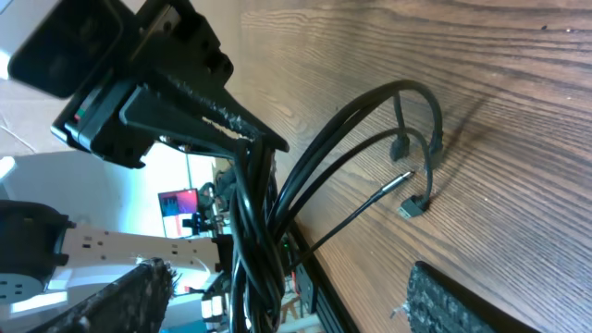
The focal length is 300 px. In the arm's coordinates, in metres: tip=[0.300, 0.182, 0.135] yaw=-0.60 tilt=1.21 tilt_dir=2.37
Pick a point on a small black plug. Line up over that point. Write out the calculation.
Small black plug: pixel (412, 208)
Going straight down, the gripper lands at: (575, 209)
Error right in the picture ≈ -0.107 m
Error up in the picture ≈ -0.043 m
Picture right, in the arm's axes = (cos(yaw), sin(yaw)) = (cos(-0.60), sin(-0.60)) = (0.825, -0.565)
Picture up, in the arm's axes = (-sin(yaw), cos(yaw)) = (0.565, 0.825)
Move = error right × picture right + error up × picture up = -0.107 × (0.825, -0.565) + (-0.043) × (0.565, 0.825) = (-0.113, 0.025) m
New position = tip + move = (0.300, 0.182) + (-0.113, 0.025) = (0.187, 0.207) m
Length of the move = √((-0.113)² + 0.025²) = 0.116 m
Lined up before moving (within 0.02 m)? 0.116 ≥ 0.02, so no
